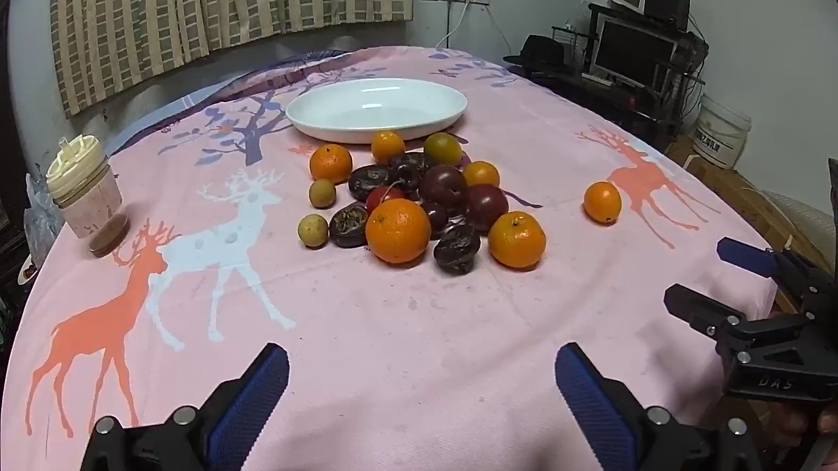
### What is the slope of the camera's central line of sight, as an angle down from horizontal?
40°

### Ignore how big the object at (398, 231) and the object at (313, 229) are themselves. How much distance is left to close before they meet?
0.038 m

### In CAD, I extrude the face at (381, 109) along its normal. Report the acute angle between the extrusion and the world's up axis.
3°

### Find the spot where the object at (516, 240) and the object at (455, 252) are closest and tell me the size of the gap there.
0.012 m

